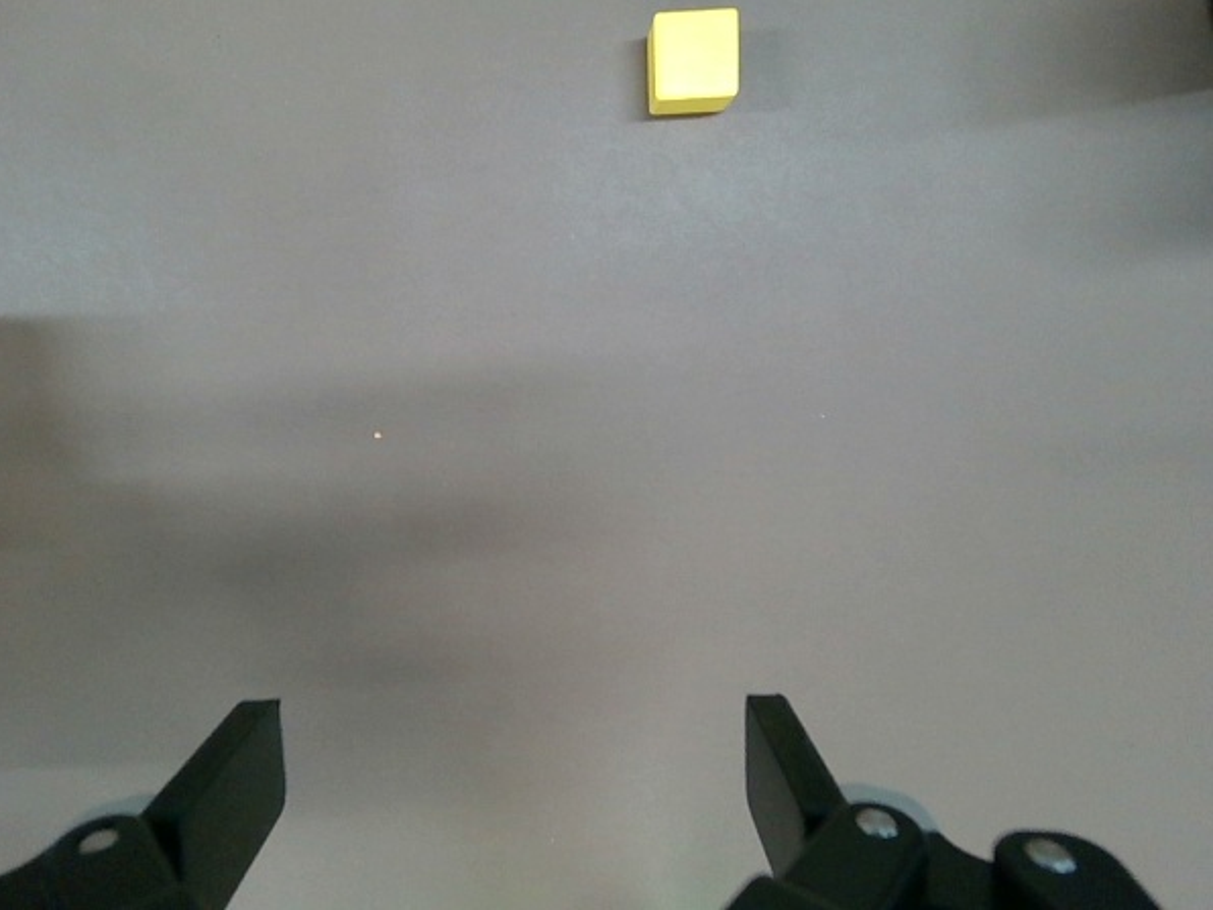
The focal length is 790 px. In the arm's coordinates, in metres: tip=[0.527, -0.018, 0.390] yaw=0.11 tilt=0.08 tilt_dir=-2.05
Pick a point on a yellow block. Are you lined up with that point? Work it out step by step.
Yellow block: pixel (697, 62)
Where the gripper would land: (569, 410)
Gap right in the image ≈ 0.078 m
Gap up in the image ≈ 0.217 m
Image right, in the arm's axes = (cos(yaw), sin(yaw)) = (cos(0.11), sin(0.11)) = (0.994, 0.110)
Image up, in the arm's axes = (-sin(yaw), cos(yaw)) = (-0.110, 0.994)
Move = gap right * image right + gap up * image up = 0.078 * (0.994, 0.110) + 0.217 * (-0.110, 0.994) = (0.054, 0.224) m
New position = tip + move = (0.527, -0.018) + (0.054, 0.224) = (0.581, 0.206) m
Length of the move = sqrt(0.054^2 + 0.224^2) = 0.230 m
Lined up (within 0.02 m)? 0.230 >= 0.02, so no
